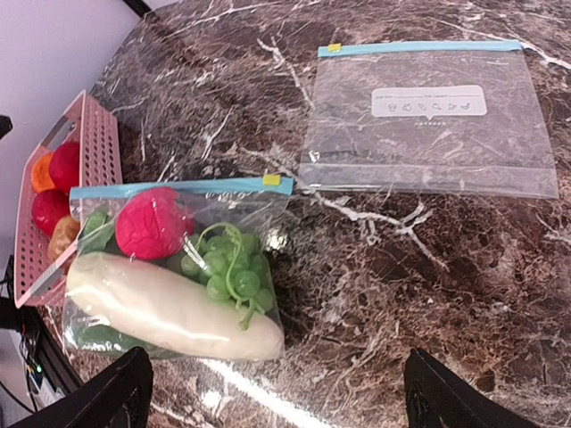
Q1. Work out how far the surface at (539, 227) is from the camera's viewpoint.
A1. Estimated at 177 mm.

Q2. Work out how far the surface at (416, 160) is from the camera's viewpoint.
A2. Estimated at 238 mm.

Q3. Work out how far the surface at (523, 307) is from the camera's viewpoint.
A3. Estimated at 167 mm.

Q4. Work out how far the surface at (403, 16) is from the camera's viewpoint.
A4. Estimated at 290 mm.

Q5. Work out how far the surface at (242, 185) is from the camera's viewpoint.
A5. Estimated at 263 mm.

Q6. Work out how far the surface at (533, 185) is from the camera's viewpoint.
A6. Estimated at 183 mm.

